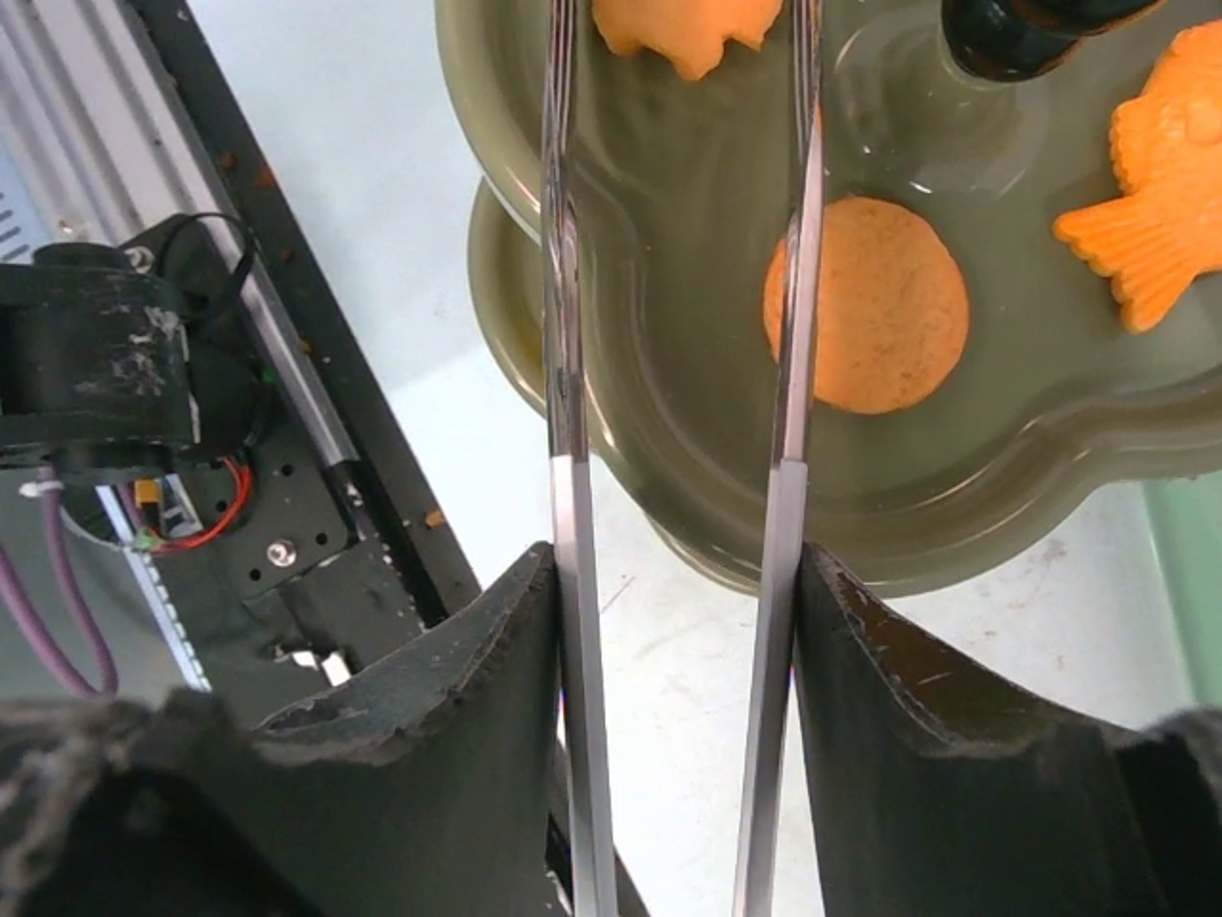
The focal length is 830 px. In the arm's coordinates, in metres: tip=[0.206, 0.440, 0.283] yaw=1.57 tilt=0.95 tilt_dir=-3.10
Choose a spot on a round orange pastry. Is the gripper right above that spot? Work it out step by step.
Round orange pastry: at (890, 316)
Spot straight below the gripper: (681, 554)
Gap right in the picture ≈ 0.042 m
Gap up in the picture ≈ 0.047 m
Picture right, in the arm's axes = (cos(yaw), sin(yaw)) = (cos(1.57), sin(1.57)) = (0.001, 1.000)
Picture up, in the arm's axes = (-sin(yaw), cos(yaw)) = (-1.000, 0.001)
Move = gap right × picture right + gap up × picture up = 0.042 × (0.001, 1.000) + 0.047 × (-1.000, 0.001) = (-0.047, 0.042) m
Target = tip + move = (0.206, 0.440) + (-0.047, 0.042) = (0.159, 0.482) m
Distance to move = √((-0.047)² + 0.042²) = 0.063 m
Lined up (within 0.02 m)? 0.063 ≥ 0.02, so no
